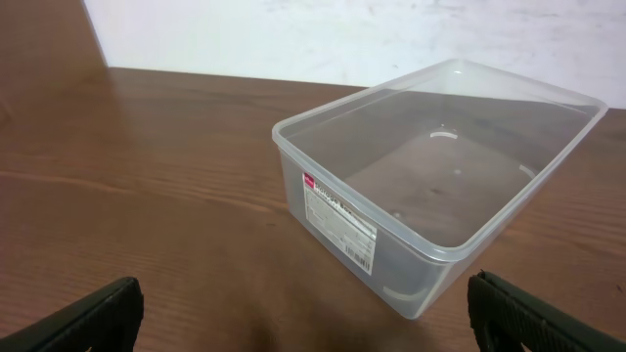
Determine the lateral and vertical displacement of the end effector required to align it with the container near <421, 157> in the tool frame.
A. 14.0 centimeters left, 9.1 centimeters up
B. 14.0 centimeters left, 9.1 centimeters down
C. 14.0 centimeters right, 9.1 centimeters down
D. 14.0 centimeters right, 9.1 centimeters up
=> C
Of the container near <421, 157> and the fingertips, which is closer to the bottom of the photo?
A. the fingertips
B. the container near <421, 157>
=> A
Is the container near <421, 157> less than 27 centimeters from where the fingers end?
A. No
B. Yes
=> A
